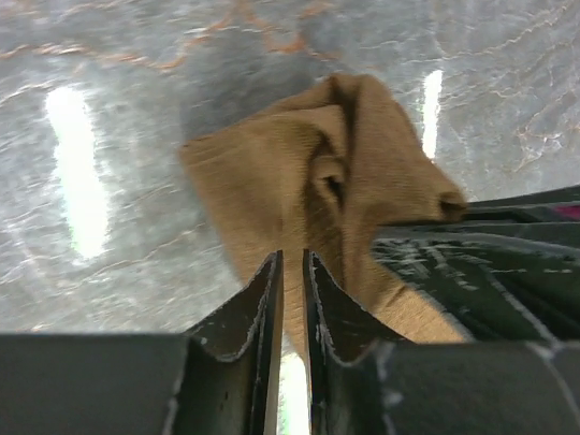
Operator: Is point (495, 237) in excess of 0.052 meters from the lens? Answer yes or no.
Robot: yes
